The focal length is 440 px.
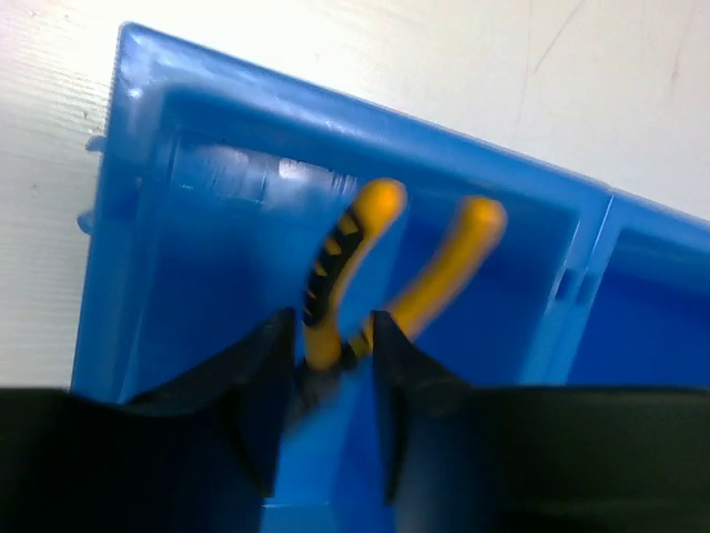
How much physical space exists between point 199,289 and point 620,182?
0.28 metres

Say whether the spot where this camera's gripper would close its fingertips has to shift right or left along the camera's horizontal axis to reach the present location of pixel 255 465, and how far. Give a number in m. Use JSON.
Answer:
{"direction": "left", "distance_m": 0.019}

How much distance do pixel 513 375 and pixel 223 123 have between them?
13.1 cm

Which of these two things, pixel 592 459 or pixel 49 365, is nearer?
pixel 592 459

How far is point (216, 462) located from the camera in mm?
83

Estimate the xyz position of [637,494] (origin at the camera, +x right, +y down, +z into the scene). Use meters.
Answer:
(0.020, 0.015, 0.029)

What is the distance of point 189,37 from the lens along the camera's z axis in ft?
0.61

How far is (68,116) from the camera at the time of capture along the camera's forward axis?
0.18 metres

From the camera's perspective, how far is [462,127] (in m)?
0.24

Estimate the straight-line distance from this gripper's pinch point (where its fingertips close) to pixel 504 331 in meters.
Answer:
0.07

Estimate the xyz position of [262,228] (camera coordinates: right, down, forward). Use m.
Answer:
(-0.042, -0.021, 0.218)

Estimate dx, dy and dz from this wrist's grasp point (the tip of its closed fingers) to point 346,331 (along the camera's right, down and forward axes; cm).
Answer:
(0.5, 1.8, 9.8)

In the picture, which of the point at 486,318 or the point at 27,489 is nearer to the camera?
the point at 27,489

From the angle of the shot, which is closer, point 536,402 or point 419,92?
point 536,402

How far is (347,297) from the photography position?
0.797 ft

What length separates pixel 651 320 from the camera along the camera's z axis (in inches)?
10.45

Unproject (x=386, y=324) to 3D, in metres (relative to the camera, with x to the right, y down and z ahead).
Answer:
(0.011, 0.016, 0.125)

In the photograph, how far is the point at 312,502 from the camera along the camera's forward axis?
0.885ft

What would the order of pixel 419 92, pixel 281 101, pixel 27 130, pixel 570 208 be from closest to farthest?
pixel 281 101 → pixel 570 208 → pixel 27 130 → pixel 419 92

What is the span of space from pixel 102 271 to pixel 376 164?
0.256ft

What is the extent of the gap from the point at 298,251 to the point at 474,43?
0.15 metres

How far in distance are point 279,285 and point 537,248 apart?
0.416 feet

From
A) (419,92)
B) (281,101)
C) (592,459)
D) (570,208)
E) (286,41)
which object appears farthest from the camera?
(419,92)

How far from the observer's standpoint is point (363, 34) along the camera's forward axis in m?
0.21

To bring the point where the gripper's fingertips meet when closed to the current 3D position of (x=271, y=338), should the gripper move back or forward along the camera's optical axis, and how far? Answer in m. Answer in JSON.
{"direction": "back", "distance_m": 0.033}

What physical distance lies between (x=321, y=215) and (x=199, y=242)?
0.06 m

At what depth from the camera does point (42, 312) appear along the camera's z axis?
19.5 centimetres
